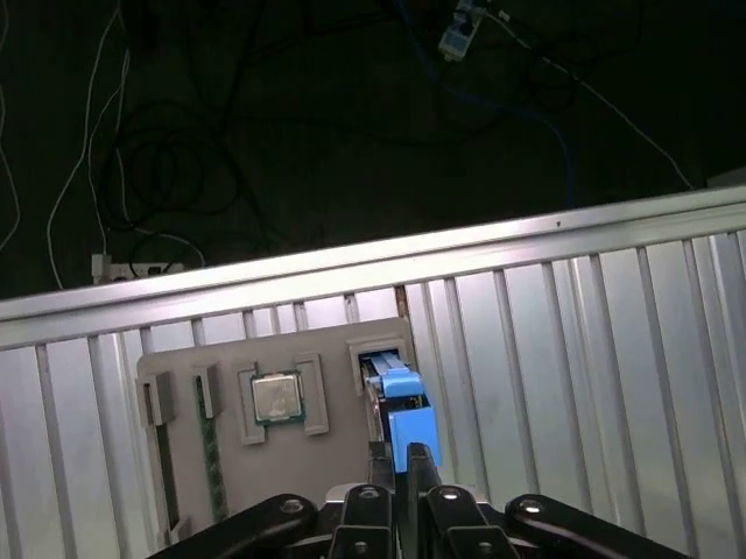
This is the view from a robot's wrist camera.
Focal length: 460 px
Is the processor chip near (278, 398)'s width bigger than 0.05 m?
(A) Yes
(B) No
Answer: (B) No
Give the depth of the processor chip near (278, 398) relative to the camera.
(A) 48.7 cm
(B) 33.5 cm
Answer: (B) 33.5 cm
